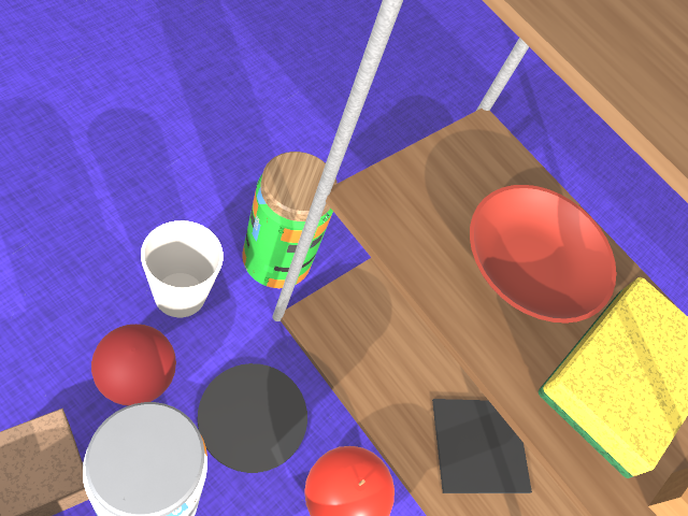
1. Say which is nearer to the lens: the cup at <181, 266> or the jar at <145, 463>. Use a full sentence.
Comparing the cup at <181, 266> with the jar at <145, 463>, the nearer to the camera is the jar.
2. Say which is nearer to the lens: the coaster at <252, 417> or the point at <561, 338>. Use a full sentence.
Comparing the coaster at <252, 417> with the point at <561, 338>, the nearer to the camera is the point at <561, 338>.
3. Say which is nearer to the lens: the point at <15, 461> or the point at <570, 417>. Use a full sentence.
Comparing the point at <15, 461> with the point at <570, 417>, the nearer to the camera is the point at <570, 417>.
